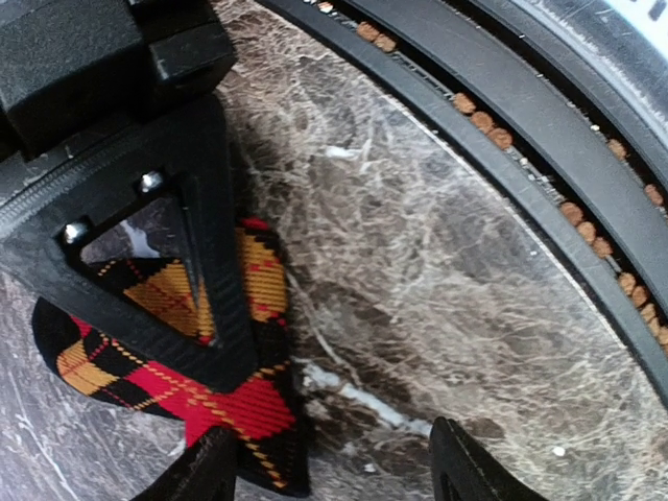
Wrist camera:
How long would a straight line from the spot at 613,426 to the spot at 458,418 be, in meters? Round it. 0.06 m
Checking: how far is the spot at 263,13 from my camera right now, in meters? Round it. 0.12 m
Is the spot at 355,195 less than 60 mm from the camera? no
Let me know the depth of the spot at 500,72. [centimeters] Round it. 10 cm
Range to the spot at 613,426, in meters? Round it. 0.09 m
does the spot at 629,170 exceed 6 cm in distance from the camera yes
